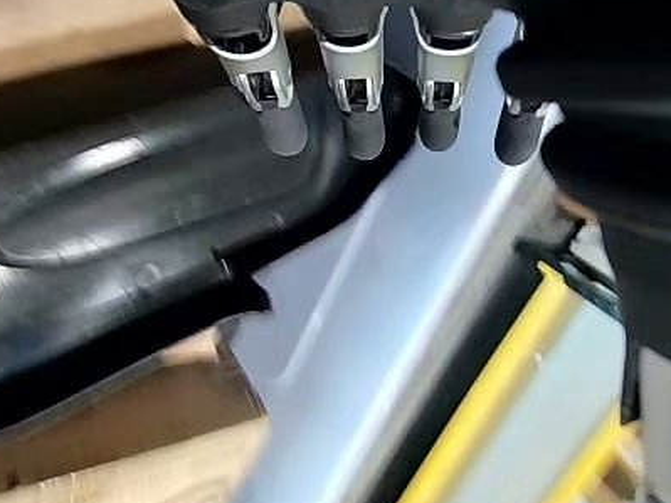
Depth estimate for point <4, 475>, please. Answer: 268 millimeters.
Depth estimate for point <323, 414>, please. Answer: 384 millimeters.
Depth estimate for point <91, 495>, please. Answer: 299 millimeters.
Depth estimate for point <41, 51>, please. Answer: 230 millimeters.
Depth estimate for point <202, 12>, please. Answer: 101 millimeters.
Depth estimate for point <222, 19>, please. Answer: 104 millimeters.
